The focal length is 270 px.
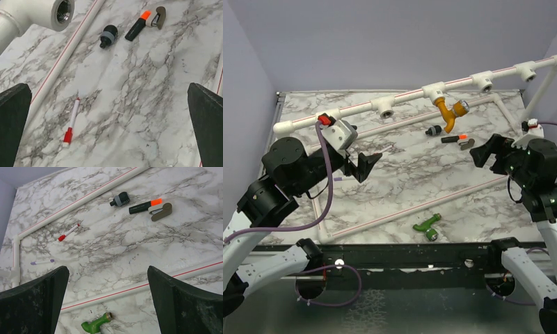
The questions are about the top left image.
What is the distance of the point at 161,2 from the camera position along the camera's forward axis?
2.454 feet

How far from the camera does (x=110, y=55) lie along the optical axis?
681 millimetres

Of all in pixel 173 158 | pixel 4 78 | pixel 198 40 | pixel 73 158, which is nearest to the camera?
pixel 173 158

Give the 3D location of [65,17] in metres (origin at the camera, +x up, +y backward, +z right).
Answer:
(0.062, -0.243, -0.043)

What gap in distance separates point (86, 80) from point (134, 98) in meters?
0.129

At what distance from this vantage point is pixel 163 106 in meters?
0.582

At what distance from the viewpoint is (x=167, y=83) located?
0.609m

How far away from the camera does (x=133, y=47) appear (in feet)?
2.234

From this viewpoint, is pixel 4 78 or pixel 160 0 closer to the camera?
pixel 4 78

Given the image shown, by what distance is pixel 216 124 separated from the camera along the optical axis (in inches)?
4.20

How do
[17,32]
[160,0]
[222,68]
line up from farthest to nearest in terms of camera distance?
[160,0], [222,68], [17,32]

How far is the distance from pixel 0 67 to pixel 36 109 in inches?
7.28

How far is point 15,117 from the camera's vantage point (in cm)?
13.4

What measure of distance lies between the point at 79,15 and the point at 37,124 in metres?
0.344

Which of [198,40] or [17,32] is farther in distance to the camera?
[198,40]

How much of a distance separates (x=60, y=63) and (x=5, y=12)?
461 mm

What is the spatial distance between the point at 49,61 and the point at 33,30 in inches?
5.42

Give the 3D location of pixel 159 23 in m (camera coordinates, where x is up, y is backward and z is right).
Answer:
(0.160, -0.689, 0.128)

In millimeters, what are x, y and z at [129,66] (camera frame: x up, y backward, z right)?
(44, -652, 45)

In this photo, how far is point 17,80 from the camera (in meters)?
0.690

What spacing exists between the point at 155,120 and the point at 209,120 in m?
0.462

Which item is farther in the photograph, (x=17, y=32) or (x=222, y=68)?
(x=222, y=68)

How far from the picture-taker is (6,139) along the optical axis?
124 mm
